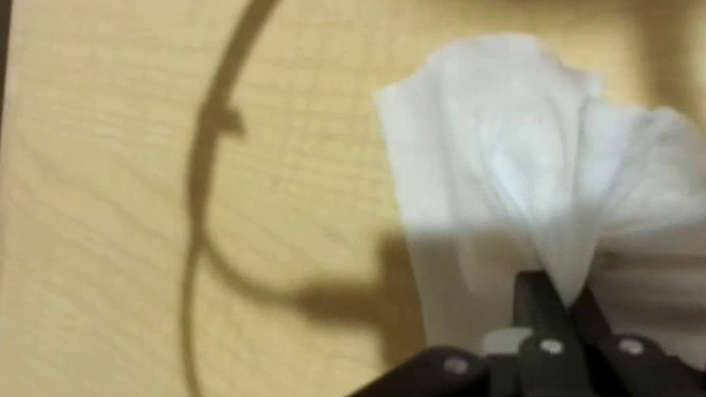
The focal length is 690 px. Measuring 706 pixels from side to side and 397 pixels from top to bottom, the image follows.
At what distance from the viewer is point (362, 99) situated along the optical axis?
0.207m

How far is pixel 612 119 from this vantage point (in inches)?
5.49

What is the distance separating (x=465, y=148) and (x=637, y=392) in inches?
2.95

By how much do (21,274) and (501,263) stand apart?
232 millimetres

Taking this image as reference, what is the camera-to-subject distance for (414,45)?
0.644ft

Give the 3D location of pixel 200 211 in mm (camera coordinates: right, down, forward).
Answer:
(-52, 5, 247)

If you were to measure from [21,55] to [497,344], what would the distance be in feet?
0.830

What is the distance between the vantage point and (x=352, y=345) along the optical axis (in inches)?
8.18

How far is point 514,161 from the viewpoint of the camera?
15.5cm

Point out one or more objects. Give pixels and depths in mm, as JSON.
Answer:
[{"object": "white cloth", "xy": [518, 127], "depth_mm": 154}, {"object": "wooden table", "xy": [99, 196], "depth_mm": 280}]

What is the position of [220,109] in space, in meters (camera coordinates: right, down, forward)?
(-0.044, -0.029, 0.241)

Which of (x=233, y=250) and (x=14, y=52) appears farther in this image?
(x=14, y=52)

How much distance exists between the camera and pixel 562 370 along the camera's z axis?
115 millimetres

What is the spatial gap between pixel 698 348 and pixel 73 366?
0.794 ft

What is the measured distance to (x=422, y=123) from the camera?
17.6cm

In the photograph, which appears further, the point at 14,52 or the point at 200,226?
the point at 14,52

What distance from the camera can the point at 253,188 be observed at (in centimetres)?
23.2

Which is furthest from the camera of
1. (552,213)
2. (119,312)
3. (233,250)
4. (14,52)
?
(14,52)
